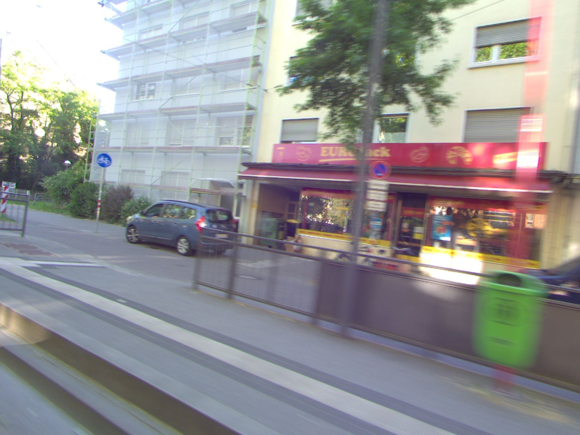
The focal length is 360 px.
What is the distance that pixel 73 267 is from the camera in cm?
648

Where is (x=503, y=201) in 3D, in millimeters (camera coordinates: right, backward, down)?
(6957, -11348, -514)

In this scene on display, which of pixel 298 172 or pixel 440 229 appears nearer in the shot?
pixel 440 229

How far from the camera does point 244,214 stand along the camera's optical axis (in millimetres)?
17012

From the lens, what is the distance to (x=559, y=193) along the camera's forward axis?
34.5 feet

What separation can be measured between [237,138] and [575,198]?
1397 cm

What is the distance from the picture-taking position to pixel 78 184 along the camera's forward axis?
83.3 ft

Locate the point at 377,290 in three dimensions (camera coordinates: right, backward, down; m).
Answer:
(1.00, -4.01, 0.80)

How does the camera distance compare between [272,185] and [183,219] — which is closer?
[183,219]

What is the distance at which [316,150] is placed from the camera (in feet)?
47.4

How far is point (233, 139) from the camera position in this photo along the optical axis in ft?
61.5

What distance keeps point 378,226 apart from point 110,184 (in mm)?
16656

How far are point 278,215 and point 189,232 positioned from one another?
7.61 meters

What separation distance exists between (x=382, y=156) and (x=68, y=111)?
4106 centimetres

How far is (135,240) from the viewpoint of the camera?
42.8ft

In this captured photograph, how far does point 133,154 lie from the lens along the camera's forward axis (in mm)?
22135

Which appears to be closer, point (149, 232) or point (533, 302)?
point (533, 302)

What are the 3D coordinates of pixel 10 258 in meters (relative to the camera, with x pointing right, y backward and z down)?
(-4.91, -6.51, 0.69)

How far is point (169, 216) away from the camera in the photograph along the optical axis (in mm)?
12454

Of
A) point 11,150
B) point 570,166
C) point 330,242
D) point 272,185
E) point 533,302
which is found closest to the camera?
point 533,302

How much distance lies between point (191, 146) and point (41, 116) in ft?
107

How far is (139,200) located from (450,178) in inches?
611

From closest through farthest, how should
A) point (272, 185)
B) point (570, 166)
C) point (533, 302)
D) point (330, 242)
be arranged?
point (533, 302) → point (570, 166) → point (330, 242) → point (272, 185)
